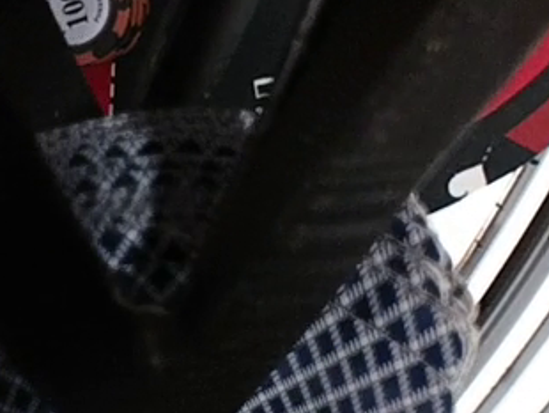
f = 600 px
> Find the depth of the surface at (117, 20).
0.18 meters
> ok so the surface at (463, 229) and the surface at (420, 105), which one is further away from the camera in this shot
the surface at (463, 229)
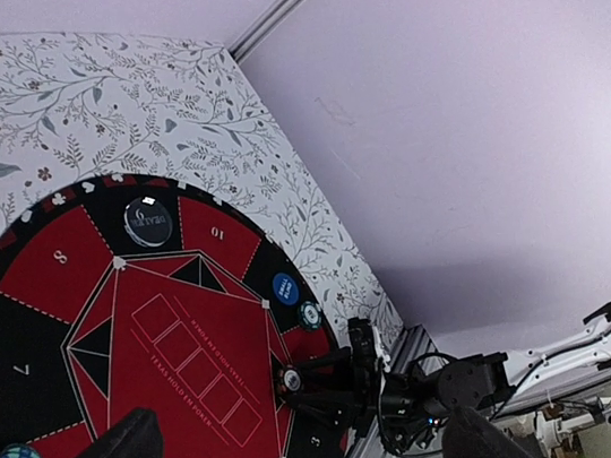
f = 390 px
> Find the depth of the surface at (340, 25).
0.70 meters
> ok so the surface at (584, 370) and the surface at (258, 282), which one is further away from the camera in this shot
the surface at (584, 370)
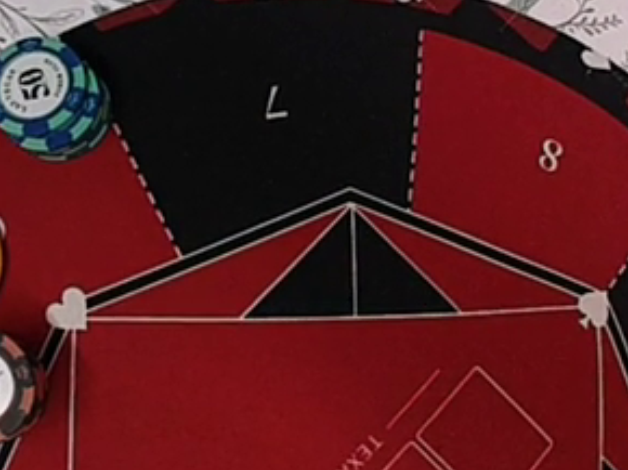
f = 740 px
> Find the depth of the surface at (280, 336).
0.26 meters
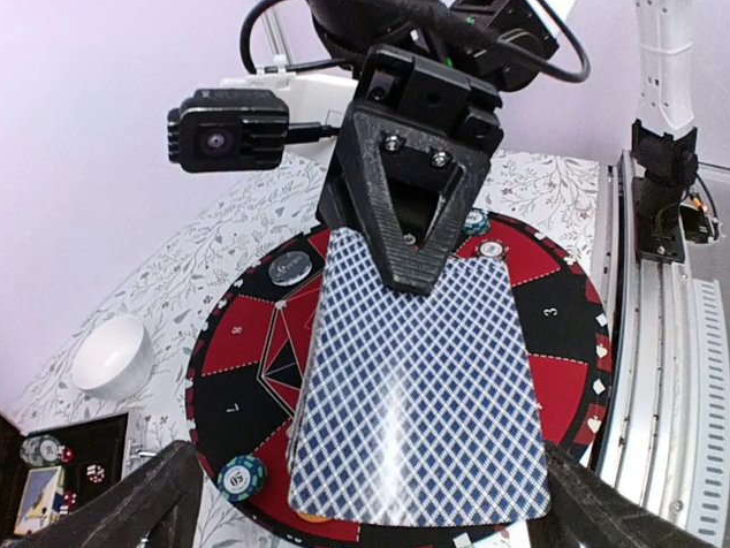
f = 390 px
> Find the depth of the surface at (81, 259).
0.55 meters
